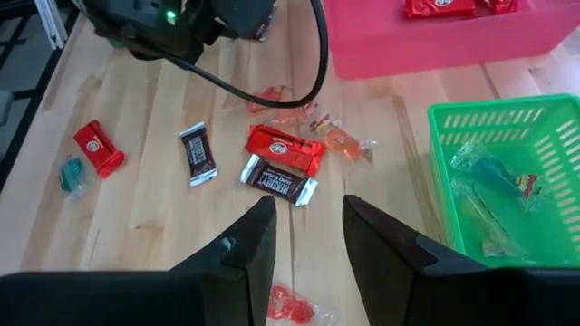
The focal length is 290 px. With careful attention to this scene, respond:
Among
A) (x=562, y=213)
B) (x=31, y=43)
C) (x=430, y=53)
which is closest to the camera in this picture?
(x=562, y=213)

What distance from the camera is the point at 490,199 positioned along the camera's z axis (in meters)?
0.256

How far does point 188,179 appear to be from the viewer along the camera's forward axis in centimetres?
32.4

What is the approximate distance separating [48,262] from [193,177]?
177 mm

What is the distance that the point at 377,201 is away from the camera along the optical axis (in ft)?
0.909

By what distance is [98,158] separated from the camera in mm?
347

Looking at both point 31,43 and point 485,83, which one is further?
point 31,43

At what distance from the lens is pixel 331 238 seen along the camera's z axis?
270mm

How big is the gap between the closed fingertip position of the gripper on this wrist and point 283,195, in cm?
18.3

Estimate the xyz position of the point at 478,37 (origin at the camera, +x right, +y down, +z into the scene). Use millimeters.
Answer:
(189, -123, 291)

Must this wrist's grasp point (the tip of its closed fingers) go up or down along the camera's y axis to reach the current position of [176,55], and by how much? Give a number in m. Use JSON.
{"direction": "up", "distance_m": 0.106}

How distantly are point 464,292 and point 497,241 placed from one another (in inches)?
9.21

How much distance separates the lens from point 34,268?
310 millimetres

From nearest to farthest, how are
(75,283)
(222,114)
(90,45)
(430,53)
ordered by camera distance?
(75,283), (430,53), (222,114), (90,45)

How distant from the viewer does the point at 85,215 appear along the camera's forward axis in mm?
327

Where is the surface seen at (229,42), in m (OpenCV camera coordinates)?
(-0.083, -0.168, 0.414)

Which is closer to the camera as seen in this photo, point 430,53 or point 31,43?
point 430,53

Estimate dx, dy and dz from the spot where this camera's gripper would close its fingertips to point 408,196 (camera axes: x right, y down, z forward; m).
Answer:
(0.100, 0.013, 0.165)

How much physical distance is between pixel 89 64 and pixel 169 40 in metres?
0.314

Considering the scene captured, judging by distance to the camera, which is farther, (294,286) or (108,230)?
(108,230)

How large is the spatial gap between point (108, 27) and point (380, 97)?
26.1 centimetres

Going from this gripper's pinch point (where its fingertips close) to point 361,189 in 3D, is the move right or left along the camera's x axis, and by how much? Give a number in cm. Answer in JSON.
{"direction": "right", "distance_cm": 5.9}

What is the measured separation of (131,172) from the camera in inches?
13.48

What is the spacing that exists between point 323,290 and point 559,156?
22.3 centimetres

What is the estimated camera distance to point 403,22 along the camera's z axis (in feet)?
1.212

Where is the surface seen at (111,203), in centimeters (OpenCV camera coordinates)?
(-19.8, 4.7, 32.9)

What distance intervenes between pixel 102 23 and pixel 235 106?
16.7cm
